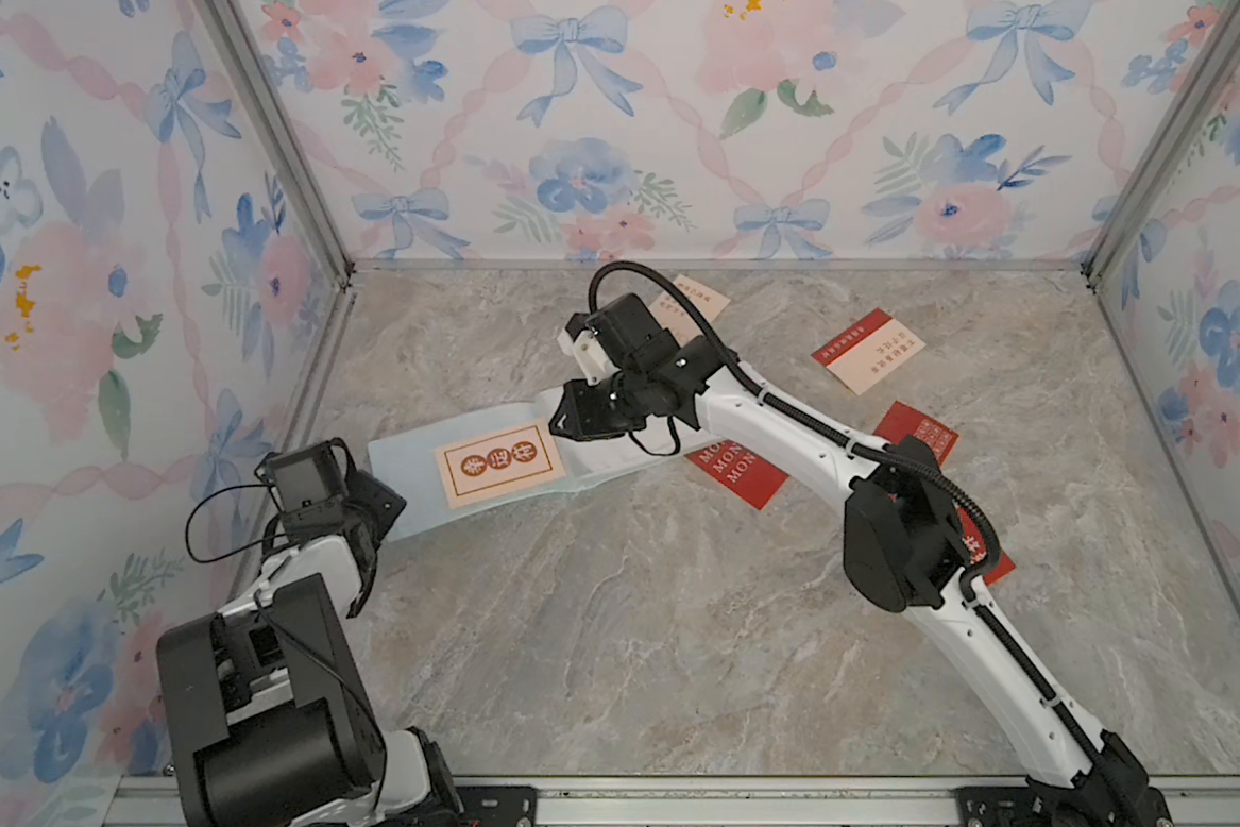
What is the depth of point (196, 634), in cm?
45.8
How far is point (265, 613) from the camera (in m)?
0.48
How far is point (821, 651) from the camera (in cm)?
86.8
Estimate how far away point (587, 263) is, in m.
1.26
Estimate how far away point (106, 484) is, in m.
0.75
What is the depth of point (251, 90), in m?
0.99
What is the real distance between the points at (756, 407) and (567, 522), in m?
0.36
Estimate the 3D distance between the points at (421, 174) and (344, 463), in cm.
50.0
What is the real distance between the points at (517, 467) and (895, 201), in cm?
66.9
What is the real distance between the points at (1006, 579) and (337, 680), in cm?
74.9
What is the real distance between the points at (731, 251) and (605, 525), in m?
0.50
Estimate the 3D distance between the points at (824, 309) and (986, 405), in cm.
26.3
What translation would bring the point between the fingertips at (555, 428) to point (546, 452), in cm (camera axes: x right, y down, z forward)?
-1.5, 3.2, 2.9
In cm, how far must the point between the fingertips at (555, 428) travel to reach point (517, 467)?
6.9
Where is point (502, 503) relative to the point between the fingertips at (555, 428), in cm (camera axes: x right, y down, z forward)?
-6.2, 8.8, -1.3
